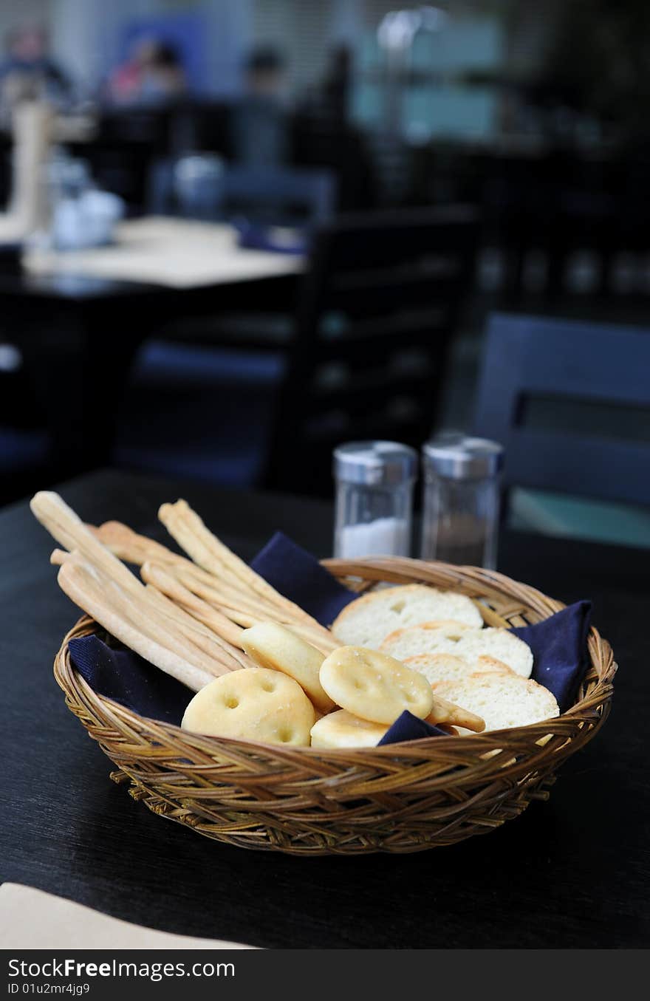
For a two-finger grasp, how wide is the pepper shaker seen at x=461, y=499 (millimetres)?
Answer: ~45 mm.
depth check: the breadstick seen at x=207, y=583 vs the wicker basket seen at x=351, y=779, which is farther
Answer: The breadstick.
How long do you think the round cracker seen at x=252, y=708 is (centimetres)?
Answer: ~5.2 cm.
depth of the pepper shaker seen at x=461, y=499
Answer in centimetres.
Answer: ~105.9 cm.
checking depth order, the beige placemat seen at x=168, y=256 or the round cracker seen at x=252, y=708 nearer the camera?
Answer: The round cracker.
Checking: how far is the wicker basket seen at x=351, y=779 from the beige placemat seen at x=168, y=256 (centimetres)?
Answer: ~163.9 cm.
